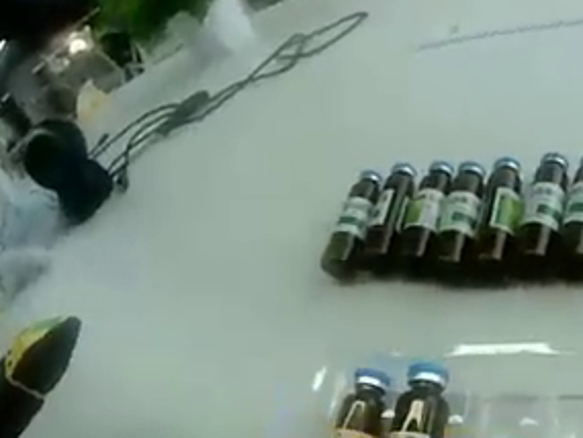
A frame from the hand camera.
- what is distance between point <428, 301> and point <54, 252>
Options: 129 mm | 528 mm | 261 mm
- 528 mm
- From where this photo was taken, how far away is point <230, 93>?
Options: 569 mm | 972 mm
- 569 mm
- Which is at a greater distance from the camera, point <420, 277> or point <504, 129>?
Options: point <504, 129> | point <420, 277>
- point <504, 129>
